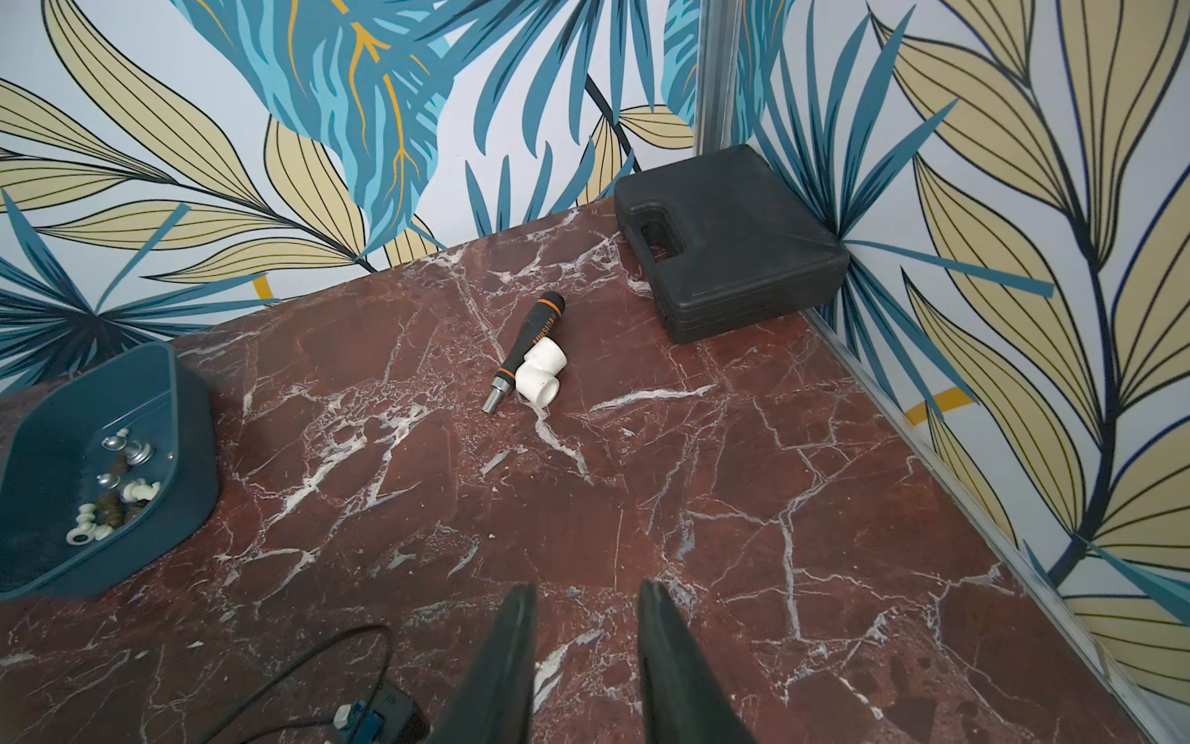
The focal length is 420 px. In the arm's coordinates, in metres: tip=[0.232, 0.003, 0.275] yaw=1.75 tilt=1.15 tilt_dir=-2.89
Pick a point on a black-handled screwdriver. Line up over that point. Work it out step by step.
Black-handled screwdriver: pixel (543, 316)
Spot straight below the gripper: (641, 689)
Gap right in the picture ~ -0.085 m
Gap up in the picture ~ 0.316 m
Picture right, in the arm's axes = (cos(yaw), sin(yaw)) = (cos(1.75), sin(1.75)) = (-0.178, 0.984)
Picture up, in the arm's axes = (-sin(yaw), cos(yaw)) = (-0.984, -0.178)
Move = gap right * picture right + gap up * picture up = -0.085 * (-0.178, 0.984) + 0.316 * (-0.984, -0.178) = (-0.296, -0.140) m
Target = tip + move = (0.232, 0.003) + (-0.296, -0.140) = (-0.064, -0.137) m
Length of the move = sqrt((-0.296)**2 + (-0.140)**2) = 0.327 m
Already lined up (within 0.02 m)? 0.327 >= 0.02, so no
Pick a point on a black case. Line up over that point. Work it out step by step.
Black case: pixel (741, 259)
Spot straight below the gripper: (641, 689)
Gap right in the picture ~ 0.130 m
Gap up in the picture ~ 0.331 m
Picture right, in the arm's axes = (cos(yaw), sin(yaw)) = (cos(1.75), sin(1.75)) = (-0.178, 0.984)
Picture up, in the arm's axes = (-sin(yaw), cos(yaw)) = (-0.984, -0.178)
Move = gap right * picture right + gap up * picture up = 0.130 * (-0.178, 0.984) + 0.331 * (-0.984, -0.178) = (-0.349, 0.069) m
Target = tip + move = (0.232, 0.003) + (-0.349, 0.069) = (-0.117, 0.072) m
Length of the move = sqrt((-0.349)**2 + 0.069**2) = 0.356 m
Already lined up (within 0.02 m)? 0.356 >= 0.02, so no
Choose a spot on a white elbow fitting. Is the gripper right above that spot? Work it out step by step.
White elbow fitting: pixel (535, 376)
Spot straight below the gripper: (641, 689)
Gap right in the picture ~ -0.089 m
Gap up in the picture ~ 0.240 m
Picture right, in the arm's axes = (cos(yaw), sin(yaw)) = (cos(1.75), sin(1.75)) = (-0.178, 0.984)
Picture up, in the arm's axes = (-sin(yaw), cos(yaw)) = (-0.984, -0.178)
Move = gap right * picture right + gap up * picture up = -0.089 * (-0.178, 0.984) + 0.240 * (-0.984, -0.178) = (-0.220, -0.130) m
Target = tip + move = (0.232, 0.003) + (-0.220, -0.130) = (0.012, -0.127) m
Length of the move = sqrt((-0.220)**2 + (-0.130)**2) = 0.256 m
Lined up (within 0.02 m)? 0.256 >= 0.02, so no
